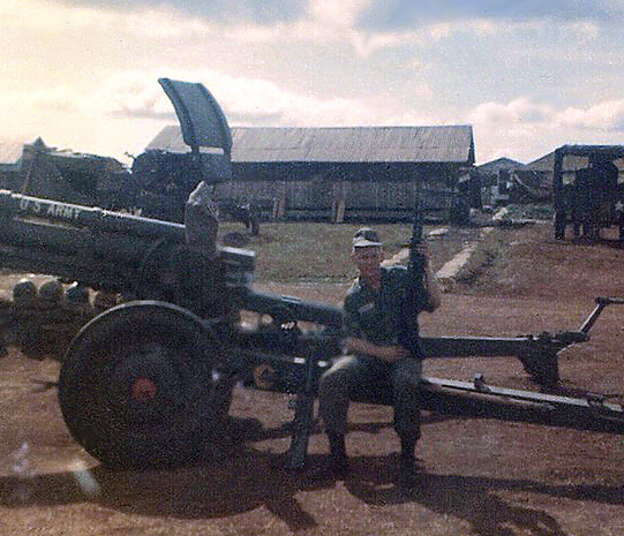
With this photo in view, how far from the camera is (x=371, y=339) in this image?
455 cm

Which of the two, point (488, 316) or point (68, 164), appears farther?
point (68, 164)

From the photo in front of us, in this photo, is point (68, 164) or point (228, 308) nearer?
point (228, 308)

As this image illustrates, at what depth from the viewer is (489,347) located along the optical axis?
5.75 m

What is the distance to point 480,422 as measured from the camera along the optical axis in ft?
17.7

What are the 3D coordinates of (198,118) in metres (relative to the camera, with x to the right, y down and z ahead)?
(-1.07, -1.42, 7.21)

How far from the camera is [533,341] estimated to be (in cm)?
599

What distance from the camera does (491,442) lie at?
16.2 feet

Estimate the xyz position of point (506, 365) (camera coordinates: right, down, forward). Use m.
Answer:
(1.82, 0.92, 7.07)

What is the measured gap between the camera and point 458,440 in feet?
16.4

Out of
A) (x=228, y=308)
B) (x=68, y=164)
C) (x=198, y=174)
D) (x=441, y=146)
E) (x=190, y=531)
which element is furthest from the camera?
(x=441, y=146)

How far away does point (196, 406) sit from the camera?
4.29m

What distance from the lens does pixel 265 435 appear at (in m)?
5.15

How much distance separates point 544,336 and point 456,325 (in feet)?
9.92

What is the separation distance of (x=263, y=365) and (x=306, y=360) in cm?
28

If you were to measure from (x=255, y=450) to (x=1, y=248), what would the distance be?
231 centimetres

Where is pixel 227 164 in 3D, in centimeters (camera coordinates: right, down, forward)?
(-91, -112, 821)

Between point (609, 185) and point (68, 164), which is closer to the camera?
point (68, 164)

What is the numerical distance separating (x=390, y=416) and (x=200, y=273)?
1.79 meters

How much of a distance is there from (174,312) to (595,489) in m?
2.53

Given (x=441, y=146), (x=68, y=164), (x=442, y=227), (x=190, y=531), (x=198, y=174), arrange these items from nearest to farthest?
(x=190, y=531)
(x=198, y=174)
(x=68, y=164)
(x=442, y=227)
(x=441, y=146)

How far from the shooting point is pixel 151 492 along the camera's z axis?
13.2ft

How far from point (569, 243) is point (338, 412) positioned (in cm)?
1509
